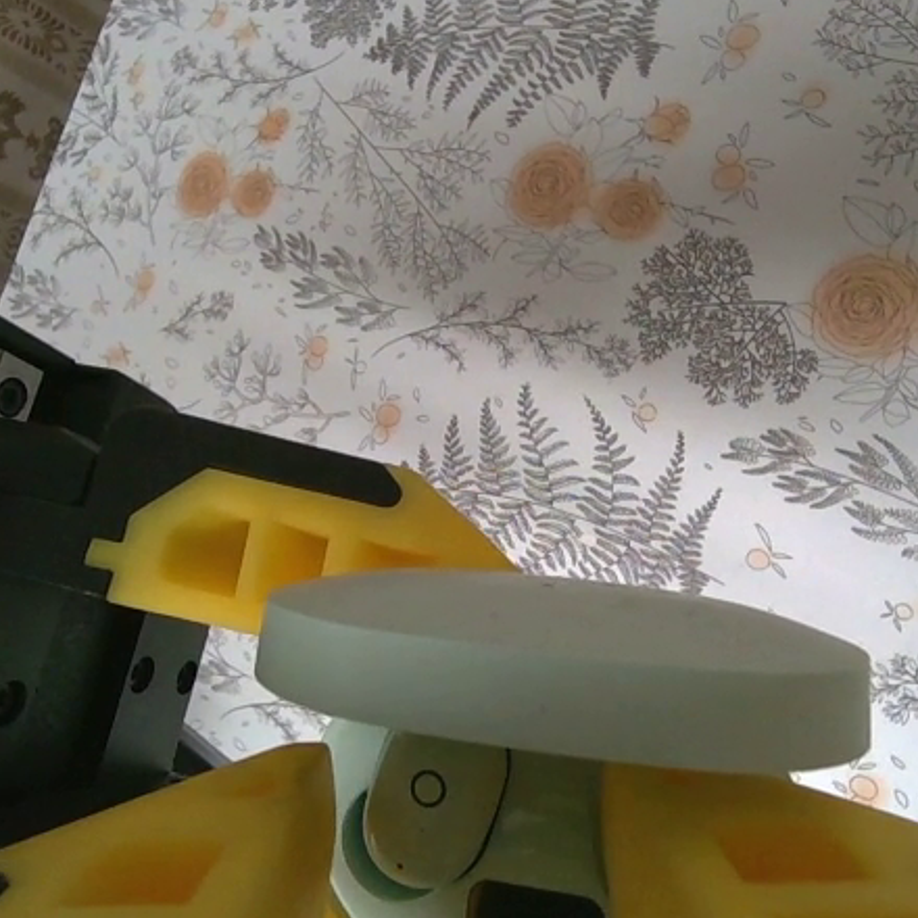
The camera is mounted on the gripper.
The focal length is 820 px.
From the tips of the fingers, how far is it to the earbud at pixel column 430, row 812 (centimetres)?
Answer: 0.6 centimetres.
